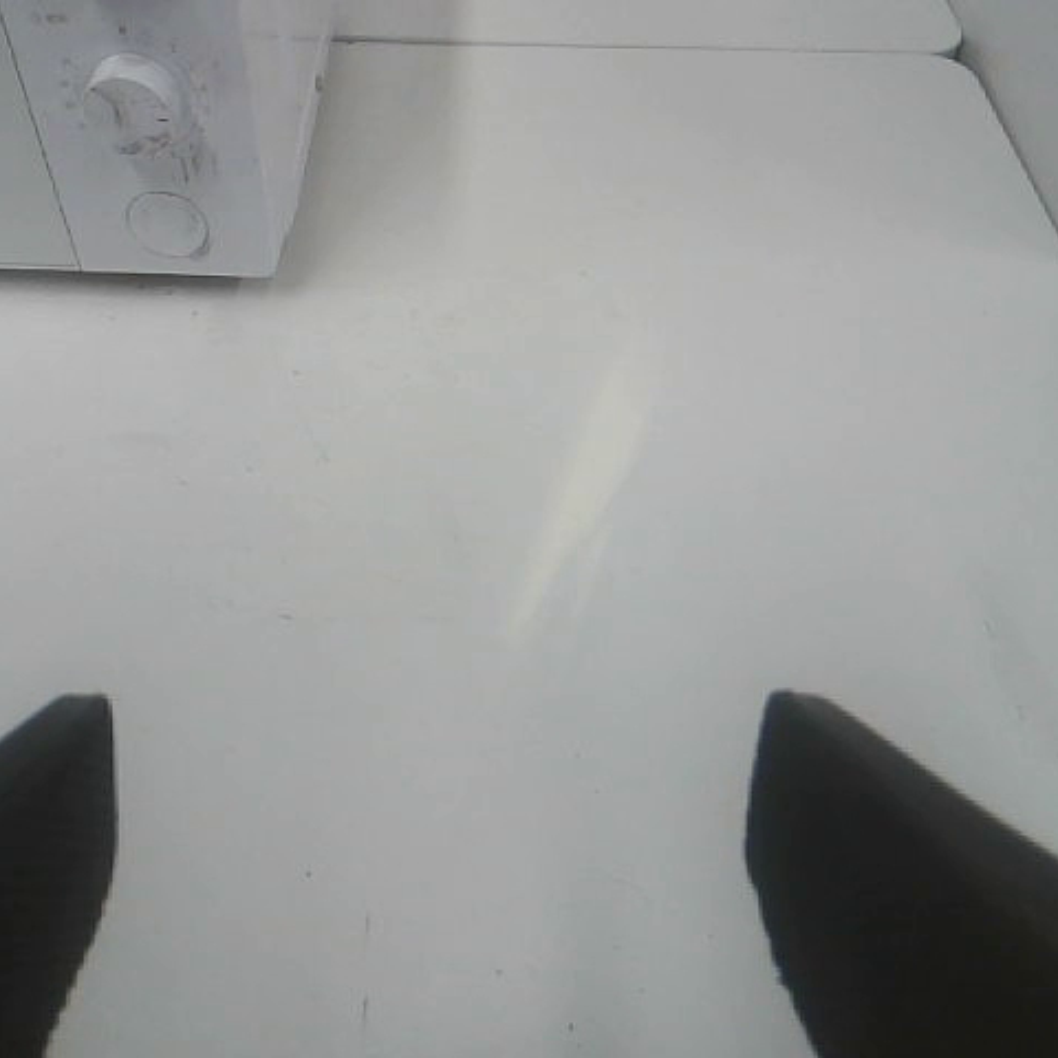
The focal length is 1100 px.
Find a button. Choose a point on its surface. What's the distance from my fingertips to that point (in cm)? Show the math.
Where the fingertips would meet: at (439, 771), depth ≈ 12.0 cm
Button: at (168, 225), depth ≈ 49.5 cm
Forward = object depth - fingertip depth = 49.5 - 12.0 = 37.5 cm
Right of the fingertips ≈ -12.1 cm
Down from the fingertips ≈ -14.8 cm
Straight-line distance = sqrt(forward^2 + right^2 + down^2) = sqrt(37.5^2 + (-12.1)^2 + (-14.8)^2) = 42.1 cm
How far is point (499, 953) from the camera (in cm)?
33.6
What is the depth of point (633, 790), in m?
0.370
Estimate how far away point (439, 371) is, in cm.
50.1
